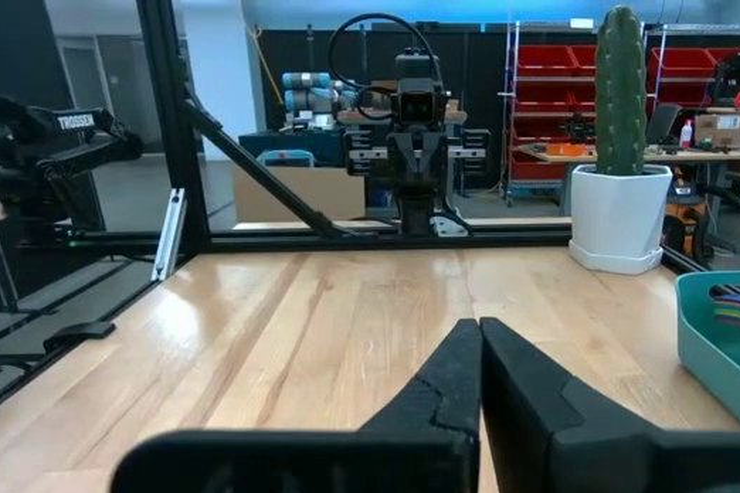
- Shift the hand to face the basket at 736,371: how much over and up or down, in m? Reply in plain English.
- Needs 0.217m to the right and 0.145m down to point at the basket at 736,371.
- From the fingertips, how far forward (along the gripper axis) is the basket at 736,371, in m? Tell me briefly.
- Approximately 0.196m.
